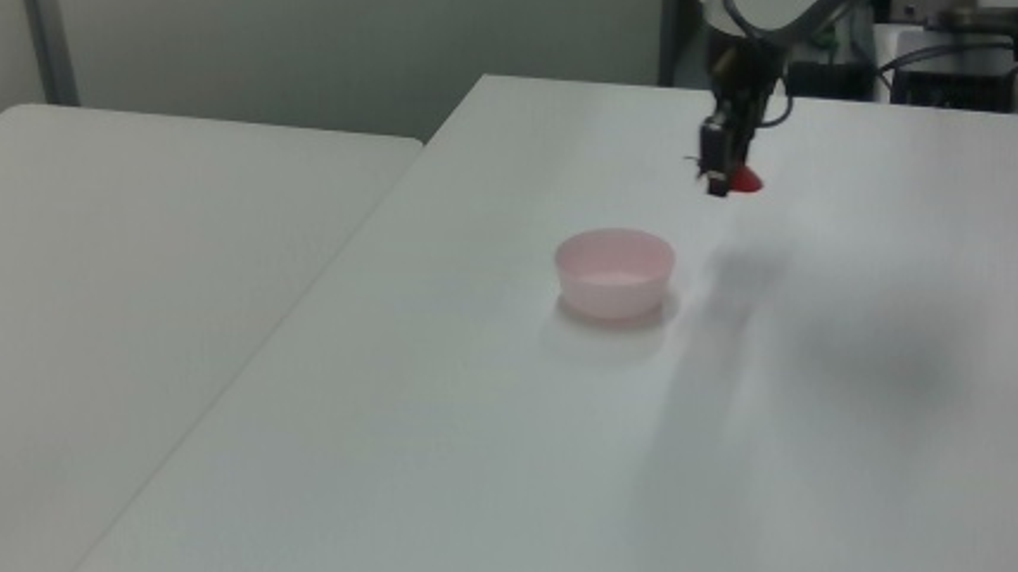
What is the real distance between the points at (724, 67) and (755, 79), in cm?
3.0
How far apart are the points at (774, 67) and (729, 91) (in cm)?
4.5
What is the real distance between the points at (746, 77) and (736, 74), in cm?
0.9
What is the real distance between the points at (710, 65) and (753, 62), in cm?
4.3
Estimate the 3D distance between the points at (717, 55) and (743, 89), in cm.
3.9
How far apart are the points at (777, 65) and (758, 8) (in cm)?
18.7
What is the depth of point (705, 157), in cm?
138.3
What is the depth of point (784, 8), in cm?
113.9
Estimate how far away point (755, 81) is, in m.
1.333
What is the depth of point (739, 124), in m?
1.376
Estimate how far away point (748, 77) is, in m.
1.330
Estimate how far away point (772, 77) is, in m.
1.335
